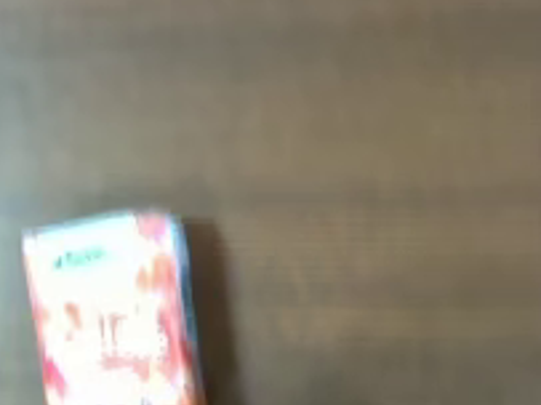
Operator: Find the real distance, not the image one, between the surface at (126, 182) and the surface at (539, 113).
[a] 0.152 metres [b] 0.100 metres [c] 0.232 metres
Robot: a
Operator: Estimate the distance from the camera to the surface at (262, 379).
[a] 0.195 metres [b] 0.316 metres [c] 0.120 metres
Robot: b
Operator: Is the surface at (195, 115) less than 0.7 metres out from the lens?
[a] No [b] Yes
Robot: b
Operator: what depth is the surface at (25, 321) at
[a] 0.095 metres [b] 0.615 metres [c] 0.330 metres [d] 0.177 metres
Robot: c
